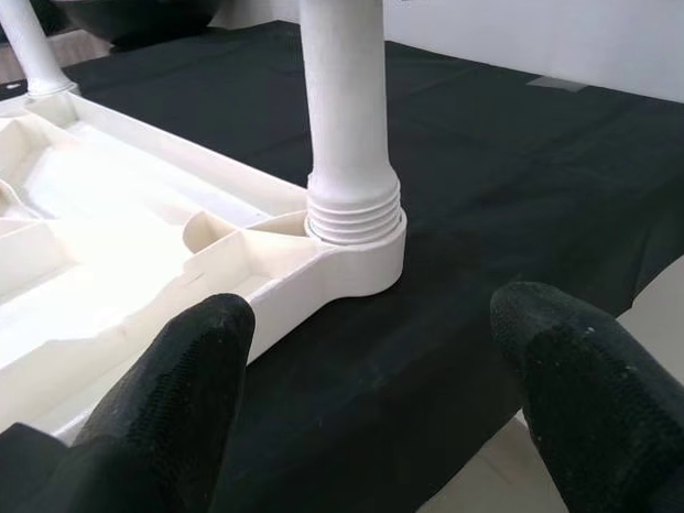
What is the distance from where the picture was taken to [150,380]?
0.07 meters

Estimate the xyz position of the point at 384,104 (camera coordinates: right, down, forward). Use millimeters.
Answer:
(22, -77, 226)

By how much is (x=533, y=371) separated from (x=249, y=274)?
195 millimetres

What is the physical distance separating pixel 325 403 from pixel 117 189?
0.833 ft

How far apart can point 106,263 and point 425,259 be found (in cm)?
19.5

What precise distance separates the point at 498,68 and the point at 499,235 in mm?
378

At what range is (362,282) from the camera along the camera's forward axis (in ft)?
0.82

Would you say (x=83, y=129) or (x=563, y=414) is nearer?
(x=563, y=414)

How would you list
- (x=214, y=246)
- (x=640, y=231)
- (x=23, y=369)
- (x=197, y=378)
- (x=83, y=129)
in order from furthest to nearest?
1. (x=83, y=129)
2. (x=640, y=231)
3. (x=214, y=246)
4. (x=23, y=369)
5. (x=197, y=378)

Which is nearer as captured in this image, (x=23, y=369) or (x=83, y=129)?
(x=23, y=369)

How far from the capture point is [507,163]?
0.37m

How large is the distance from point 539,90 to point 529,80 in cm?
3.4

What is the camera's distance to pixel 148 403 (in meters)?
0.06

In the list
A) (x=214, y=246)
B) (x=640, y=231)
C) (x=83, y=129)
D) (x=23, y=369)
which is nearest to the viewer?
(x=23, y=369)

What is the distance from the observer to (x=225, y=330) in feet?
0.28

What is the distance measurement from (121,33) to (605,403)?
3.364 ft

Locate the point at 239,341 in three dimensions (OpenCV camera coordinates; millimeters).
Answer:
(-21, 17, 91)

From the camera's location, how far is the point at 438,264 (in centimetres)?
27.2

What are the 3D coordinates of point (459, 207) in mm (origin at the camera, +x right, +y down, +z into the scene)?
(85, -35, 323)

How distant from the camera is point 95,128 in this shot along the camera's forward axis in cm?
47.1

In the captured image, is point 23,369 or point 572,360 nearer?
point 572,360

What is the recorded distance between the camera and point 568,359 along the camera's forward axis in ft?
0.24

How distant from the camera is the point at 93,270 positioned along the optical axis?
0.889ft
